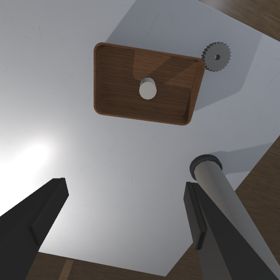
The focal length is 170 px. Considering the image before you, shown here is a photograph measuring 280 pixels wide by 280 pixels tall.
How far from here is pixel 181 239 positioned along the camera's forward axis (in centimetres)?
66.1

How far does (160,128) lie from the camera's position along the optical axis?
0.451 metres

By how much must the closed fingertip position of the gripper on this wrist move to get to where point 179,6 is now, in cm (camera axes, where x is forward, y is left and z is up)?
(23.7, -8.4, 28.4)

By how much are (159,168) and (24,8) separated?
46.9 cm

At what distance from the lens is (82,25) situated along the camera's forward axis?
0.354 meters

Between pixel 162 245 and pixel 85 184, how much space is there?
15.80 inches

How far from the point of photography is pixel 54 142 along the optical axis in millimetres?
482

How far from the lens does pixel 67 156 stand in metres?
0.502

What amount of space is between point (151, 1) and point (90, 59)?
16.6 centimetres

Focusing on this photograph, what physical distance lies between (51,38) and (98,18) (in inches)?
4.29

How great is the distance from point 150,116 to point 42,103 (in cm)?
26.5

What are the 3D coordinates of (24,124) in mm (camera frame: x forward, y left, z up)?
(460, 297, 41)

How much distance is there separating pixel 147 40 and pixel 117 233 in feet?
2.092

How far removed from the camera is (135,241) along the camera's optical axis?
26.57 inches

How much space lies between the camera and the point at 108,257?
0.731m

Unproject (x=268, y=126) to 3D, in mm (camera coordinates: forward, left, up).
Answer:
(436, -336, 36)

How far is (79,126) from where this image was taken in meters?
0.457

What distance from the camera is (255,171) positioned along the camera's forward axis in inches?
60.47

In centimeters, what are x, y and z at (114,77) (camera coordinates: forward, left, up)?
(39.4, 5.8, 14.2)
